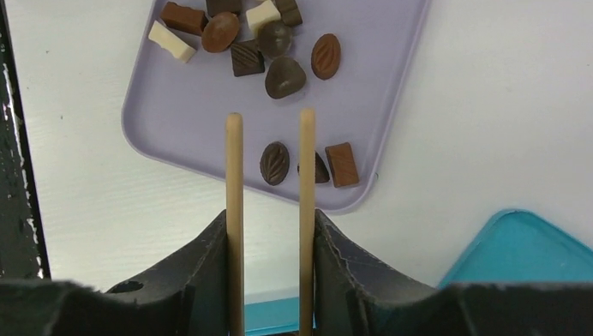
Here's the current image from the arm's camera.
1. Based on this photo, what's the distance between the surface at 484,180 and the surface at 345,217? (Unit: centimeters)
It comes to 11.9 centimeters.
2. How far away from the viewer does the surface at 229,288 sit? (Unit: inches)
4.5 inches.
